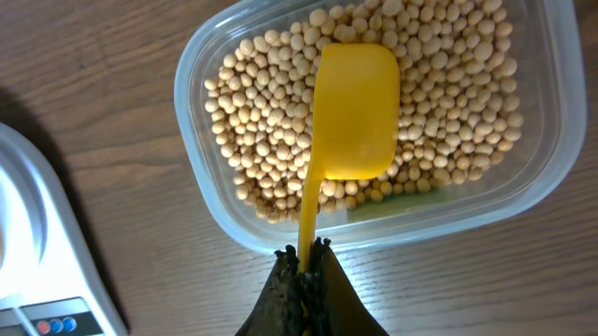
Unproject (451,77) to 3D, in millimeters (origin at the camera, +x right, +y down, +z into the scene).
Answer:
(70, -41, 136)

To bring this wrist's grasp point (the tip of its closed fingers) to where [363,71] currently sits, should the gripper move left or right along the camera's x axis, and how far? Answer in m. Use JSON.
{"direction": "right", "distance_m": 0.027}

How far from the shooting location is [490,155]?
0.463 ft

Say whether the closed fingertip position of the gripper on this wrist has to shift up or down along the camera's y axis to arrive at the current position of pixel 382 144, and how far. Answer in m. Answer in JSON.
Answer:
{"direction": "up", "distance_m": 0.044}

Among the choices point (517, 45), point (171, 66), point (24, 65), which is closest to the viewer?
point (517, 45)

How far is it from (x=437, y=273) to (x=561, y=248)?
75mm

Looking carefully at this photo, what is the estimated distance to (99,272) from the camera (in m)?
0.26

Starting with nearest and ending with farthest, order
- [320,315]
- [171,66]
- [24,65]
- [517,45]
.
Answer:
[320,315] → [517,45] → [171,66] → [24,65]

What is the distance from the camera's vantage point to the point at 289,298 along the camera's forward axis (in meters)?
0.07

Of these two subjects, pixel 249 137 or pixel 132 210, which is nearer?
pixel 249 137

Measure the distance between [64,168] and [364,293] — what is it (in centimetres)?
25.5

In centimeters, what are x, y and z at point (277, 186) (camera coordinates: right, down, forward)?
(-0.9, 1.0, 15.9)

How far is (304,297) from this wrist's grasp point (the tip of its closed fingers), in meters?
0.02

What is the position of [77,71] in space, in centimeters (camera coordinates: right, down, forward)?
(-16.3, -7.1, 22.3)

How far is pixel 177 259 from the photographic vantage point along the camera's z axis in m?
0.24

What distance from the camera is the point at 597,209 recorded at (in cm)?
18.2

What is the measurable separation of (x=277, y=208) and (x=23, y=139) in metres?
0.21

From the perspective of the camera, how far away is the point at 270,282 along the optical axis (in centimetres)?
7.7

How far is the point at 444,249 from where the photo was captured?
0.666 ft

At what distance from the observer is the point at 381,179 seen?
15.3 centimetres

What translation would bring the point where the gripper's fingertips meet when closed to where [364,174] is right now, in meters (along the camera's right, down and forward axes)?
(0.029, -0.032, 0.031)

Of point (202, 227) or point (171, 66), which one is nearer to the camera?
point (171, 66)

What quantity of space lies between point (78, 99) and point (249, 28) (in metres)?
0.17

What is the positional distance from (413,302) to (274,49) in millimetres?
192

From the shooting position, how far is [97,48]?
217 millimetres

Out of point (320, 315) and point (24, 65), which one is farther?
point (24, 65)

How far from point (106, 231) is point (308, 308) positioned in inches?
9.47
